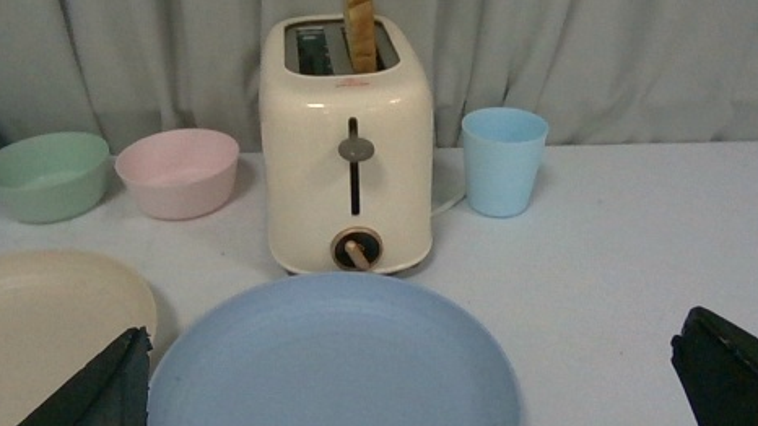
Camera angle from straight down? ~57 deg.
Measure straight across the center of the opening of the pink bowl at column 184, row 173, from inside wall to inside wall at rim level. ~11.0 centimeters.
